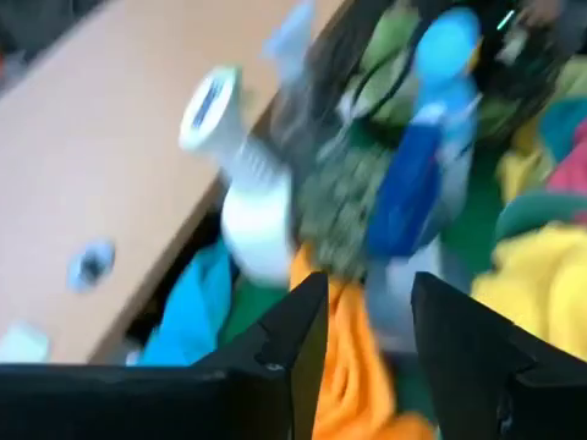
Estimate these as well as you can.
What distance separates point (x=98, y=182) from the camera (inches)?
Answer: 27.5
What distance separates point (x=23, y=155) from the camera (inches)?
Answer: 31.9
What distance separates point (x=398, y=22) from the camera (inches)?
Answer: 22.3
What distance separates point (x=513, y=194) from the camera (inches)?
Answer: 17.8
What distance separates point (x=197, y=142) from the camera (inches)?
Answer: 12.8
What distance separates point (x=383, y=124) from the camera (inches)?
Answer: 18.6
